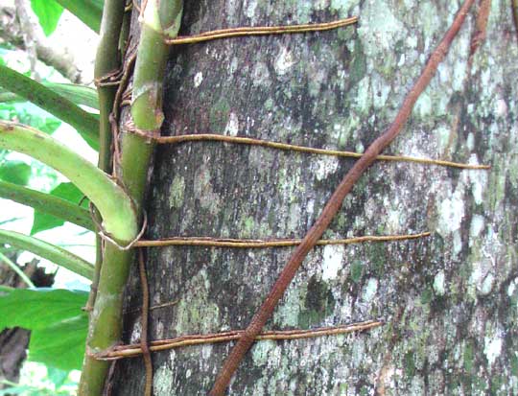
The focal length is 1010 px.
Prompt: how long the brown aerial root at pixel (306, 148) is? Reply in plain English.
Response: The actual length of the brown aerial root at pixel (306, 148) is close to 260 millimetres.

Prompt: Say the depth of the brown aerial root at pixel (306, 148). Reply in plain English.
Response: The depth of the brown aerial root at pixel (306, 148) is 710 millimetres.

